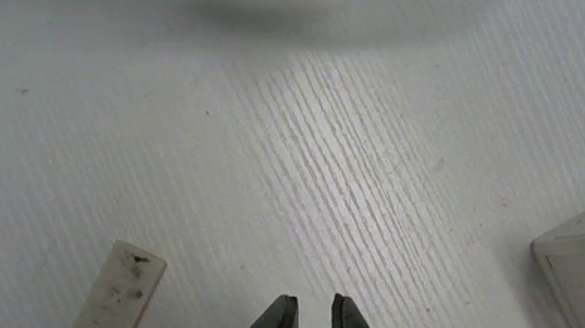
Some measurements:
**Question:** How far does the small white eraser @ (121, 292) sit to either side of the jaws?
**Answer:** left 7.9 cm

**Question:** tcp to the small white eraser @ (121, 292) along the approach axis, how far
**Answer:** 4.8 cm

